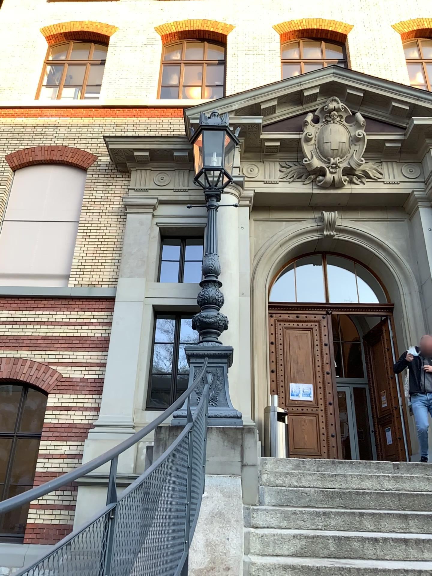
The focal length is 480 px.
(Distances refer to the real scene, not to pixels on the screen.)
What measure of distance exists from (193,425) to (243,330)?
6.93 ft

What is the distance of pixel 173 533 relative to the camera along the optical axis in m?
2.35

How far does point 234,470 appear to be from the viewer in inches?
154

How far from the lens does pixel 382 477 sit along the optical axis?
166 inches

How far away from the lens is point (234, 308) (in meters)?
4.95

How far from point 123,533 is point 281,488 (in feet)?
7.91

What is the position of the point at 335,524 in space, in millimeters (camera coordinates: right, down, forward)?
(844, 1702, 3363)

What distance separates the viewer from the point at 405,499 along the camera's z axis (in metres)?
3.79

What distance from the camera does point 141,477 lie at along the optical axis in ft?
6.81

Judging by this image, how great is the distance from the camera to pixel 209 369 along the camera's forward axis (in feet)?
14.6

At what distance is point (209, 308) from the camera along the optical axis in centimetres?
477

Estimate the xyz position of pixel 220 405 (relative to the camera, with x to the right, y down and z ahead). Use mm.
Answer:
(49, 1127, 4387)

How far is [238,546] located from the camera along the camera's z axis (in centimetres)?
301

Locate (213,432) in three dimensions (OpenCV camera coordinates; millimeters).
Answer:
(-11, 1260, 4023)
